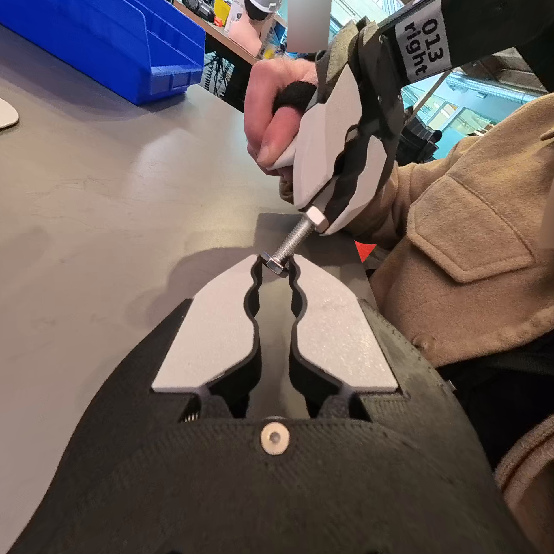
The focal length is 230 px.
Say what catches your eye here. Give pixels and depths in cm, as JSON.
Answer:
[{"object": "silver hex bolt", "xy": [292, 239], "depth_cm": 13.2}, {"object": "blue plastic bin", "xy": [120, 45], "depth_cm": 28.5}, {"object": "grey table", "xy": [105, 224], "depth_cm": 19.2}, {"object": "silver nut", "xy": [274, 266], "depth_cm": 13.0}]

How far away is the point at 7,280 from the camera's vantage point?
5.37 inches

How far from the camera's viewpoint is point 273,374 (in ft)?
0.609

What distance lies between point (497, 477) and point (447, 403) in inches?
7.43

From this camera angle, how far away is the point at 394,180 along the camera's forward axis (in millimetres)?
347

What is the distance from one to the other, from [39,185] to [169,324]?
20.2cm

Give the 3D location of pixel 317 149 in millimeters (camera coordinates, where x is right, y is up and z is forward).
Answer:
(22, 69, 125)

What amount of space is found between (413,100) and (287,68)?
20.430 ft

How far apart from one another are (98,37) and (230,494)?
18.11 inches

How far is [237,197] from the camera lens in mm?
323

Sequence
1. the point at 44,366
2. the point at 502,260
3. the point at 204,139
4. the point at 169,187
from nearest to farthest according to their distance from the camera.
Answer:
the point at 44,366, the point at 502,260, the point at 169,187, the point at 204,139

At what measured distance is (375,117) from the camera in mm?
167

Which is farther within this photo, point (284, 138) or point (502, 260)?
point (502, 260)

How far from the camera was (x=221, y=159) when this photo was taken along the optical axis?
36.9 cm

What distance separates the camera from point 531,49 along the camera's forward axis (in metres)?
4.036

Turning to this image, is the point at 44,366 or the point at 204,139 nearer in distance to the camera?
the point at 44,366

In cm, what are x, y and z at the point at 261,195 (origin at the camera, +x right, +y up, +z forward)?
(-2.4, 12.7, 36.2)

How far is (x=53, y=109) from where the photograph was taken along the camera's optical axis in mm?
245
